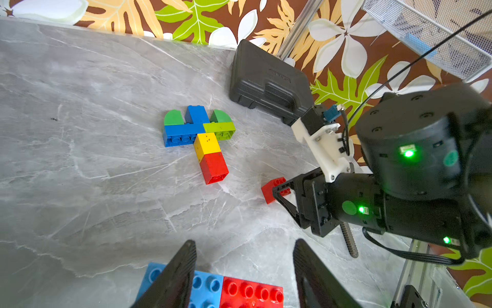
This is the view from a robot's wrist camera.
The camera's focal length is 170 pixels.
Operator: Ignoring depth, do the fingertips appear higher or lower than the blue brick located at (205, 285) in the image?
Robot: higher
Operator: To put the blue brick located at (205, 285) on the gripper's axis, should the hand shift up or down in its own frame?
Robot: down
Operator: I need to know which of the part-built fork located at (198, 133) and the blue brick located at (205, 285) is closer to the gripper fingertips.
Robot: blue brick
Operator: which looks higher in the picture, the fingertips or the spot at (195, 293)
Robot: the fingertips
